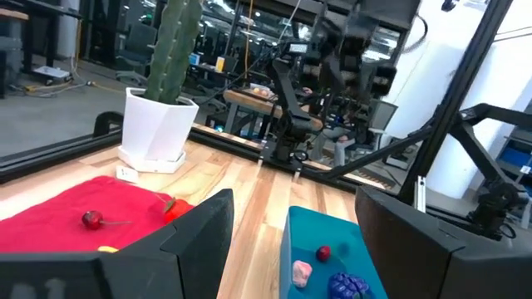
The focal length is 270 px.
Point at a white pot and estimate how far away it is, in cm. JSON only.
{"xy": [158, 121], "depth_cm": 49.2}
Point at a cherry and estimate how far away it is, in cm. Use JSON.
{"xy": [324, 250], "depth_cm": 42.5}
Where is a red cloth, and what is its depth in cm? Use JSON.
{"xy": [45, 229], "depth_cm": 31.5}
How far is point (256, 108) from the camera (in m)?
2.06
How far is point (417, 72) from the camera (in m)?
4.18
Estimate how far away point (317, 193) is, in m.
0.70
